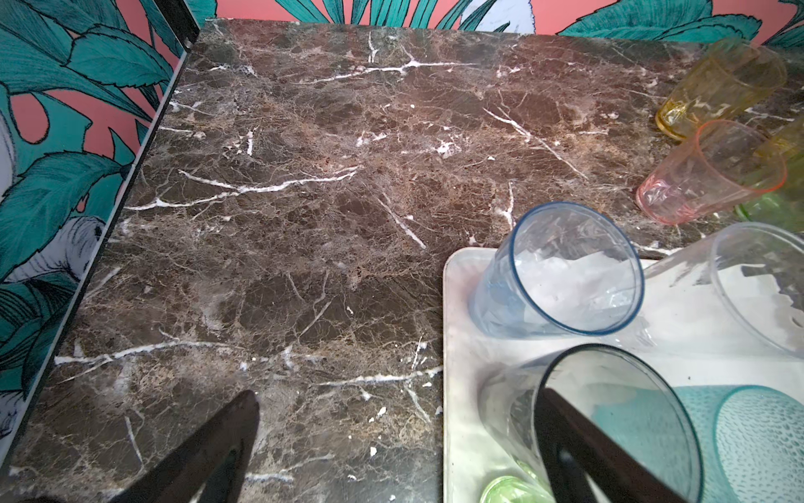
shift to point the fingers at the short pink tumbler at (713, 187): right by 32 cm, up by 1 cm
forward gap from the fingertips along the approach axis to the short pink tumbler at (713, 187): 21 cm
